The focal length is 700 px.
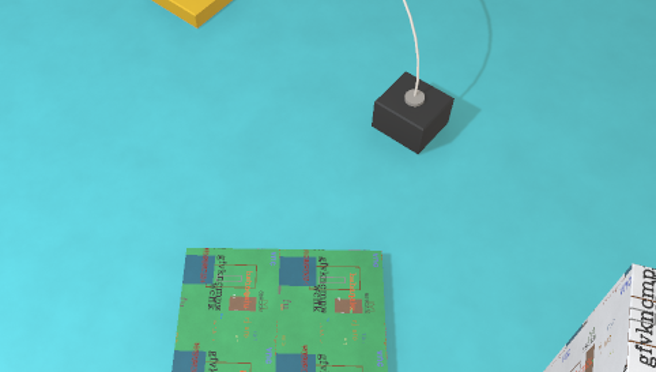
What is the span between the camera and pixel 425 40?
3.500 feet

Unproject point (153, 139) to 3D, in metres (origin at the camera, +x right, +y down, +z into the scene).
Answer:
(-0.242, -0.064, 0.955)

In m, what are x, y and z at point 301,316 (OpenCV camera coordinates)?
(-0.030, 0.149, 0.797)

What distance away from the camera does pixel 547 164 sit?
37.12 inches

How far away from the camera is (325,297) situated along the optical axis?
0.811 metres

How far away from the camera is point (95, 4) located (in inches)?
43.52

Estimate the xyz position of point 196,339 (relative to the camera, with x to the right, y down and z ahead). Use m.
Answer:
(-0.148, 0.174, 0.777)

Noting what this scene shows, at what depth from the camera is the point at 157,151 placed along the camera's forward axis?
94.3cm

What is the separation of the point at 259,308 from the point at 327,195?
0.185 m

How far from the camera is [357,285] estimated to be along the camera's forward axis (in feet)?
2.693

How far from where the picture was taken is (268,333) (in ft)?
2.573

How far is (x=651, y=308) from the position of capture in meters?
0.491

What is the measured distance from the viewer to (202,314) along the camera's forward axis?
31.29 inches
